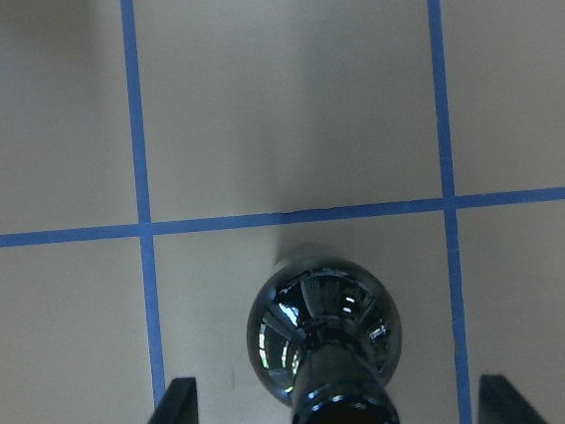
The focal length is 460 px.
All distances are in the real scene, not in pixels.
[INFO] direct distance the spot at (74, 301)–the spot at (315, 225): 20.0 centimetres.
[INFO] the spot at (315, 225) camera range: 36.2 centimetres.
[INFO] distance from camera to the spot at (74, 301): 36.9 centimetres.
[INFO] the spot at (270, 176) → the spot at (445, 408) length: 23.1 centimetres.
